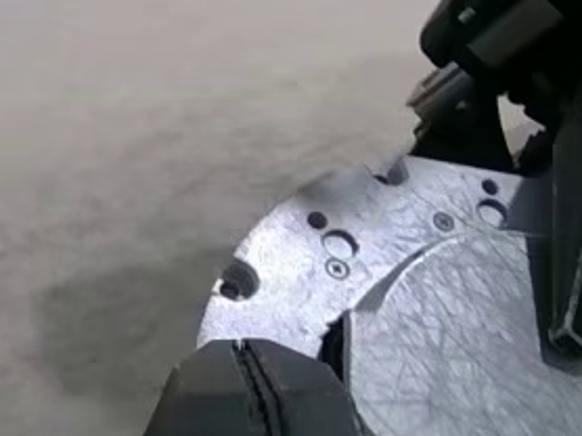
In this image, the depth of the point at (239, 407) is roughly 7.4 cm.
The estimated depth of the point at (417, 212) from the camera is 13.2 cm.
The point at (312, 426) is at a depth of 7.2 cm.
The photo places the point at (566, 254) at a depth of 12.1 cm.
